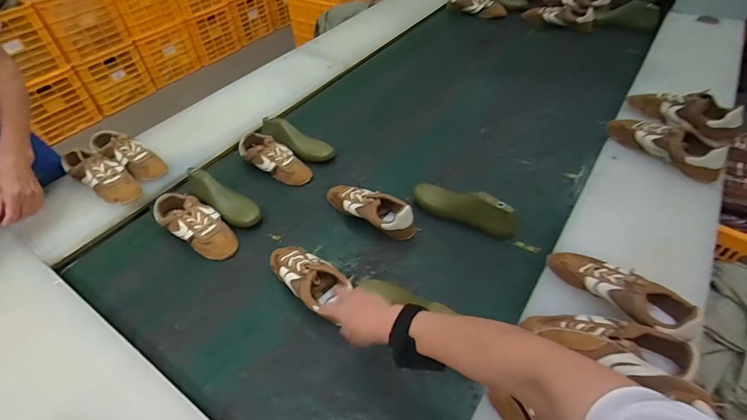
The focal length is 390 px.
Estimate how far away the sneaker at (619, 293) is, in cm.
64.7
